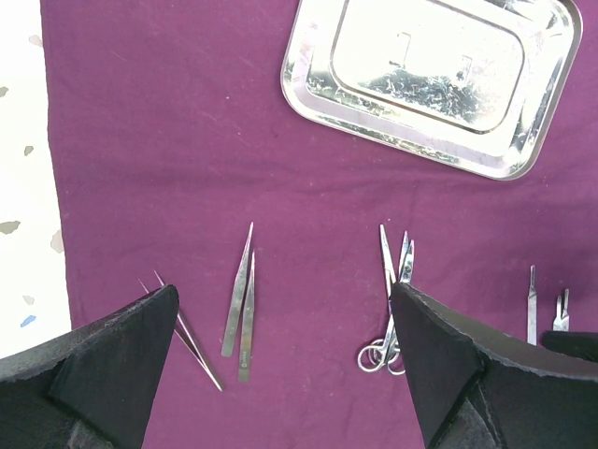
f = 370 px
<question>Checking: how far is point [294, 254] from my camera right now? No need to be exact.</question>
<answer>About 34 cm</answer>
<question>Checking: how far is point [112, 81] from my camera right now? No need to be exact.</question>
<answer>About 29 cm</answer>
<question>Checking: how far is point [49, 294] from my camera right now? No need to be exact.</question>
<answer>About 32 cm</answer>
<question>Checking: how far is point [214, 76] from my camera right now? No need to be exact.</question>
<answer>About 30 cm</answer>
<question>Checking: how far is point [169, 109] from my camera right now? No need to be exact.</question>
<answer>About 30 cm</answer>
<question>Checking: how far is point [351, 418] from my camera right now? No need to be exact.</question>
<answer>About 38 cm</answer>
